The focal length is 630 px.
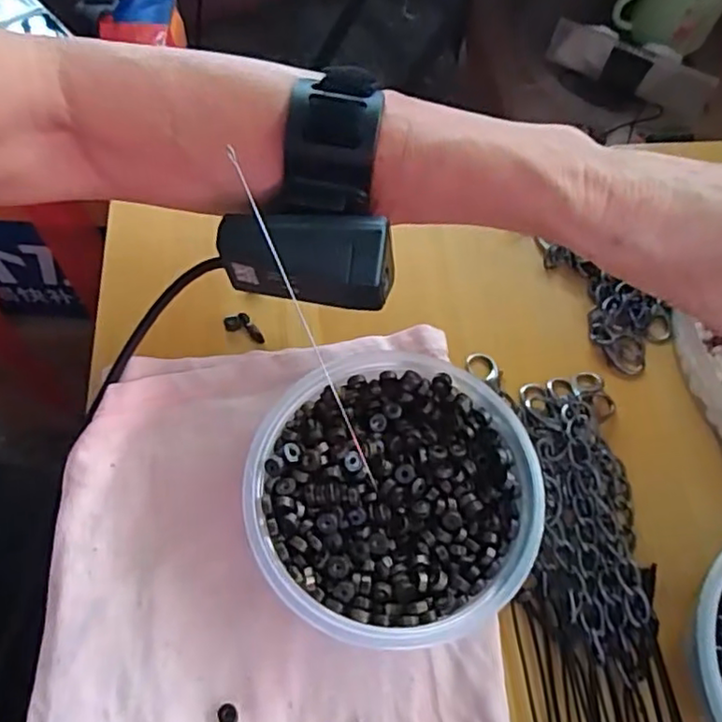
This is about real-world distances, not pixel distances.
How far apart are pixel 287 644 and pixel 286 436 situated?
84 millimetres

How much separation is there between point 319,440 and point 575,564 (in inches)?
4.76

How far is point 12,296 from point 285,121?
43.0cm

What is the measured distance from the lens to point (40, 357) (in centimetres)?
62.9

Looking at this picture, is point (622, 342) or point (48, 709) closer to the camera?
point (48, 709)

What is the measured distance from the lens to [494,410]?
0.259 m

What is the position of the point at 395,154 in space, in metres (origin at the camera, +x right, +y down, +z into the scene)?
(0.013, -0.081, 0.247)

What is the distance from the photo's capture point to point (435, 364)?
26.4 cm

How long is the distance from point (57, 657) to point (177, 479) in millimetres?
81

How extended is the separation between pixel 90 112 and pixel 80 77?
13mm

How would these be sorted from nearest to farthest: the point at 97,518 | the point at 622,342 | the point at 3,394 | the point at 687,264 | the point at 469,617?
the point at 469,617
the point at 687,264
the point at 97,518
the point at 622,342
the point at 3,394

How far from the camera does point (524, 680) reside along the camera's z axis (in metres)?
0.252

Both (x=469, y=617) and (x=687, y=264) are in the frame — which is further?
(x=687, y=264)

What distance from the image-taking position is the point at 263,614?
257mm

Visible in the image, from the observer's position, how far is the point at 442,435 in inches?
10.21

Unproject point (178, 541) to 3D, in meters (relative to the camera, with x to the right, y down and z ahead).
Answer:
(-0.078, 0.077, 0.267)

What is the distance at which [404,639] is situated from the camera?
21.7cm

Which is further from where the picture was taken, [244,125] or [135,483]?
[135,483]

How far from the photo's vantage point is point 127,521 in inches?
10.73

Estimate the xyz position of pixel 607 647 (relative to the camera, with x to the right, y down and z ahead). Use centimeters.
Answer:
(9.8, 11.4, 25.0)

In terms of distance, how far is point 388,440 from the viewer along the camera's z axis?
25.6cm

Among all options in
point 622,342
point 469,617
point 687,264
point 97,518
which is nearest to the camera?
point 469,617

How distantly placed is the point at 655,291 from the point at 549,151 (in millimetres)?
74
